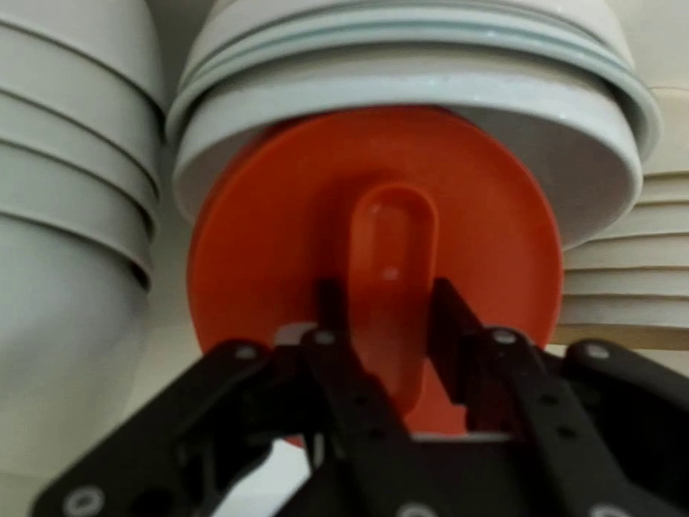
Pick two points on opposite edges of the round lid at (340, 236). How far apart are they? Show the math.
Real size ≈ 12.0 cm
Edges: (214, 187), (556, 320)
Size in the image = √((556 - 214)² + (320 - 187)²) = 367 px
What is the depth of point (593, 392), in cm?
11.6
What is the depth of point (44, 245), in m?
0.160
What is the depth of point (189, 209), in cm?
21.6
